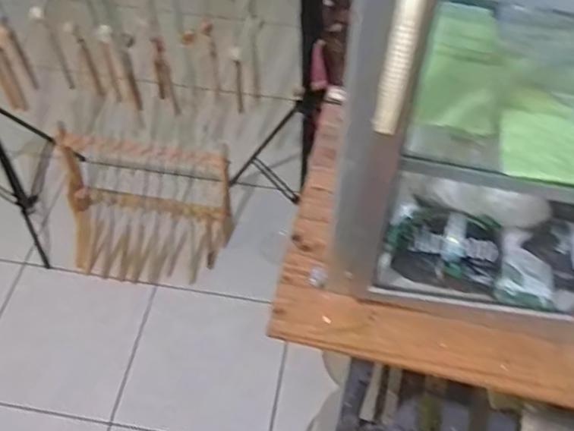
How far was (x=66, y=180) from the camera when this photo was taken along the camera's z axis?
1.79m

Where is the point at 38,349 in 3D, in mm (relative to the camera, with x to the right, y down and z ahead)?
(-663, 357, 1621)

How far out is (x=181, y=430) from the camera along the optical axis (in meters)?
1.49

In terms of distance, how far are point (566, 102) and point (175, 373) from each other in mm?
1219

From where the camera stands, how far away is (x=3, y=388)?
5.141 ft

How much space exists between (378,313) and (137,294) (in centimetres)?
104.8

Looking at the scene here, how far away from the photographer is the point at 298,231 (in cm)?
86.6

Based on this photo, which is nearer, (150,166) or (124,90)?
(124,90)

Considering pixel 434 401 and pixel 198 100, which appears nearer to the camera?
pixel 434 401

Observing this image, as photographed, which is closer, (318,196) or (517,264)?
(517,264)

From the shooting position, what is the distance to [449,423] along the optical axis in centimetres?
116.5

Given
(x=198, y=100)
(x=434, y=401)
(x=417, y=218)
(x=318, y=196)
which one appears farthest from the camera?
(x=198, y=100)

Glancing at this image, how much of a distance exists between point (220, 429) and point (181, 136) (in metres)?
0.76

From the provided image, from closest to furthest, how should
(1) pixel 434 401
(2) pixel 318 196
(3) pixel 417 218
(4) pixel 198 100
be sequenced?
(3) pixel 417 218
(2) pixel 318 196
(1) pixel 434 401
(4) pixel 198 100

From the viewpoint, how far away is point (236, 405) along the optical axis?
1.51m

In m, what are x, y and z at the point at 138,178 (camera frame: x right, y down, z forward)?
(-0.418, -0.104, 1.711)

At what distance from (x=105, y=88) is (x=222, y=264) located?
1.886ft

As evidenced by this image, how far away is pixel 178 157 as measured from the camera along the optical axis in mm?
1540

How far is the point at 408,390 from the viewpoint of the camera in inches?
46.59

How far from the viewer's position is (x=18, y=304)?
5.482 feet

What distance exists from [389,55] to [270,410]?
121.1cm

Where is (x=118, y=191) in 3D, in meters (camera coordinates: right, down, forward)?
(-0.470, -0.067, 1.701)

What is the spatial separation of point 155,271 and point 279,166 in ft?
1.67
